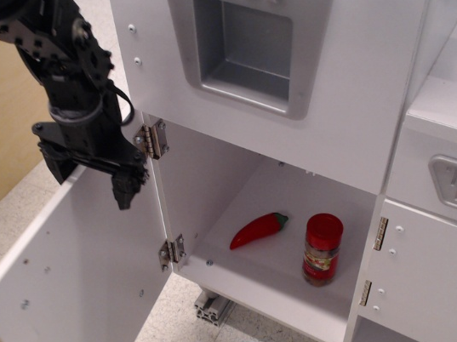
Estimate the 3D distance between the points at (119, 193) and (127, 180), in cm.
2.3
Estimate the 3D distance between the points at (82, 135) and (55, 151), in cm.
5.6
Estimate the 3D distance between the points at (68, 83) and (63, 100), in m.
0.019
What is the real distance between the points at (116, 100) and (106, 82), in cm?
3.4
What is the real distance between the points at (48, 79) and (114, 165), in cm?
9.8
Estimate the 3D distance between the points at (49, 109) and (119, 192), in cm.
9.2
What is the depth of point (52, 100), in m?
0.374
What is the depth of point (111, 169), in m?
0.433
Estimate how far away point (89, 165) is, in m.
0.441
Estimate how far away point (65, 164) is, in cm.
45.5
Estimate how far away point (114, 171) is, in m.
0.434
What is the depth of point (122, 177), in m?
0.422
